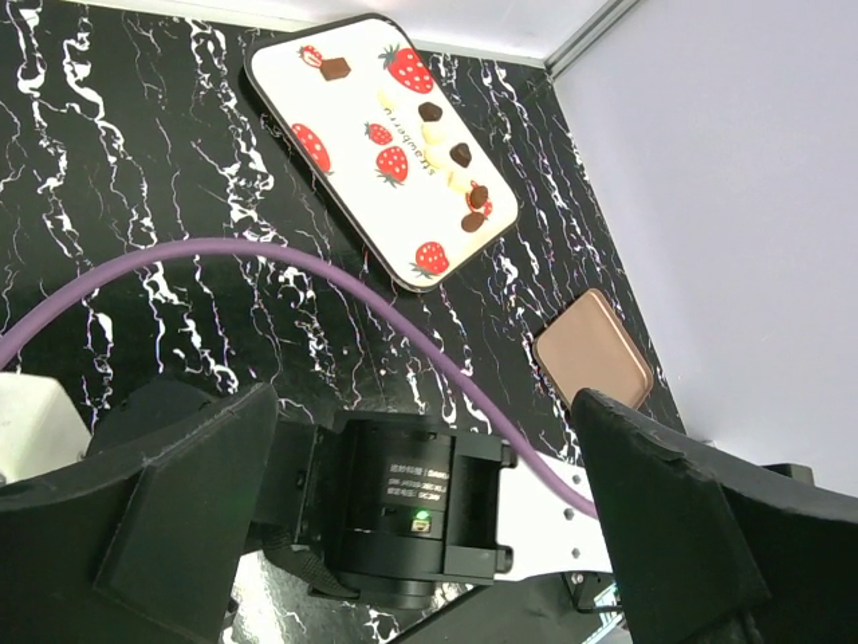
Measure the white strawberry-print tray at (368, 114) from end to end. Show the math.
Physical size ~ 35.2 cm
Endpoints: (308, 31), (470, 257)
Apparent size = sqrt((470 - 308)**2 + (257 - 31)**2) = 278 px
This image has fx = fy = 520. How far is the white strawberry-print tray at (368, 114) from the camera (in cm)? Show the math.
Distance from the camera = focal length * physical size / apparent size = 520 * 35.2 / 278 = 65.8 cm
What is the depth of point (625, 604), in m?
0.111
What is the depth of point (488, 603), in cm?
57.4
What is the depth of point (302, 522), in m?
0.215
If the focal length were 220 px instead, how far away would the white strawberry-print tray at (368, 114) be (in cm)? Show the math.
Distance from the camera = focal length * physical size / apparent size = 220 * 35.2 / 278 = 27.9 cm
